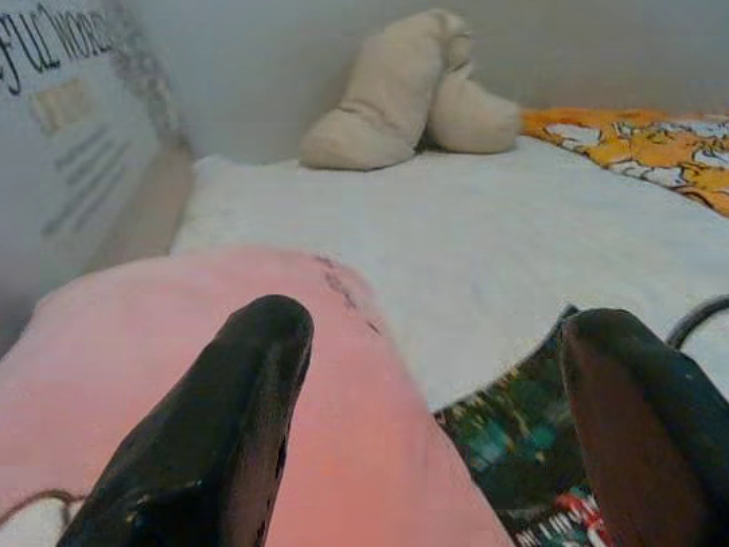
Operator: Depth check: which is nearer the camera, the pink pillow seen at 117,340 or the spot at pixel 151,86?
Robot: The pink pillow seen at 117,340 sits closer.
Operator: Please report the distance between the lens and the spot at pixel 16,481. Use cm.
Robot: Close to 20.6 cm.
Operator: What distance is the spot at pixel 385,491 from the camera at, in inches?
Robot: Roughly 8.5 in.
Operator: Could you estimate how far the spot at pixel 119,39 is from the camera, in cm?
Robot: Around 93.8 cm.
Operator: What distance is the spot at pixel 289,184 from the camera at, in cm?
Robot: 104.2 cm, roughly.
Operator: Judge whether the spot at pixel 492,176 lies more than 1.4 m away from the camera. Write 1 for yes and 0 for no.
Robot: 0
